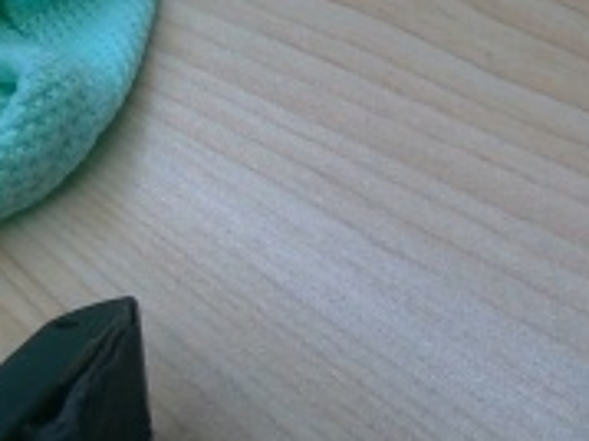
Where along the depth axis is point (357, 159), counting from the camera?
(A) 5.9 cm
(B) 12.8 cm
B
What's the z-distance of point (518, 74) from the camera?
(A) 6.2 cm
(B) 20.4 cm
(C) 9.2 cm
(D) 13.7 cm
D
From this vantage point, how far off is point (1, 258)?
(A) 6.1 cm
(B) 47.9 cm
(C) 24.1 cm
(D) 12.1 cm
D
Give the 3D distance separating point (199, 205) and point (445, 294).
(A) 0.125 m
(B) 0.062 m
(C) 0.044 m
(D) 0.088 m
C
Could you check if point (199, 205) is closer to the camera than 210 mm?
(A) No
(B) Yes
B
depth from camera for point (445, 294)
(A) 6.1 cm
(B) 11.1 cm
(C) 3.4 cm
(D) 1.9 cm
B
